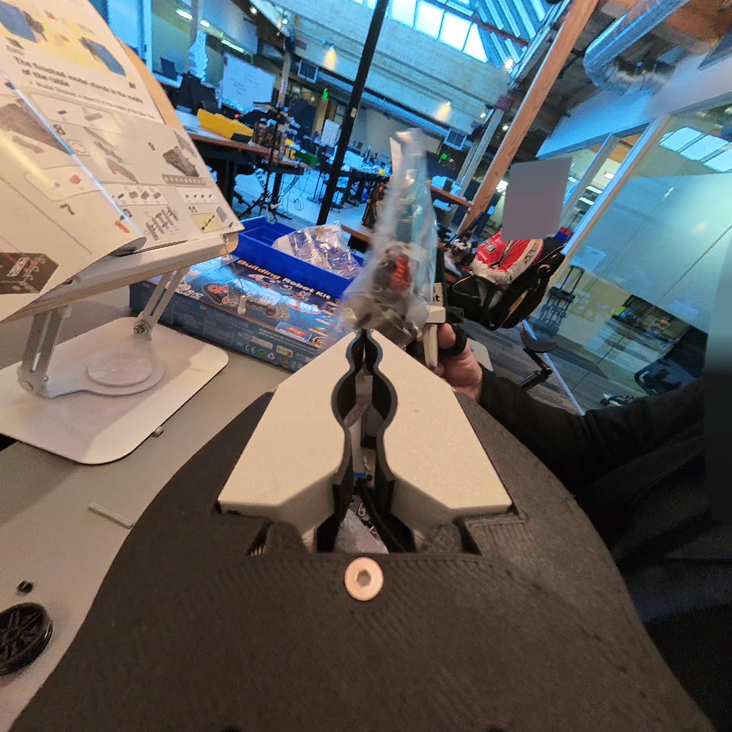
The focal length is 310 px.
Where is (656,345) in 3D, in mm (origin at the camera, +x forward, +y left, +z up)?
(3416, -3234, 227)

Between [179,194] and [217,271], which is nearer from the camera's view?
[179,194]

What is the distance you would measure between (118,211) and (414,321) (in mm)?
235

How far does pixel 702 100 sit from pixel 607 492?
14.081 ft

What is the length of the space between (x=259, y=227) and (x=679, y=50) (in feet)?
17.256

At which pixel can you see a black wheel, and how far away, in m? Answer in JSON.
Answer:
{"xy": [21, 633], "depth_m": 0.185}

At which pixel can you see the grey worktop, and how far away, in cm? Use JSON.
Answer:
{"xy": [51, 527], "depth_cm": 24.2}

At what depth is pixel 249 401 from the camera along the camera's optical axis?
41.7cm

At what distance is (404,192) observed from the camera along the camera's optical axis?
163 mm

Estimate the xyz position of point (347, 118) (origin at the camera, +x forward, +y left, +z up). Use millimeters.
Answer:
(1432, 86, 1153)

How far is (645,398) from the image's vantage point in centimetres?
43.5

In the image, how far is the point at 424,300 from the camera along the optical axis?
7.03 inches

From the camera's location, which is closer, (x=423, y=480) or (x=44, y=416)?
(x=423, y=480)

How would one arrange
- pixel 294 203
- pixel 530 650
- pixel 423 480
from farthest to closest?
pixel 294 203, pixel 423 480, pixel 530 650

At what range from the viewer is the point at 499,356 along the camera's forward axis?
2938 millimetres

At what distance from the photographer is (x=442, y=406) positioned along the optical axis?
0.090 meters

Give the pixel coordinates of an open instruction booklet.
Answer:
(91, 158)

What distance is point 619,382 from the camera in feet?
11.537

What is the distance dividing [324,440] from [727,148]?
14.595 feet

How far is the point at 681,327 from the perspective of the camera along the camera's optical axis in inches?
90.75
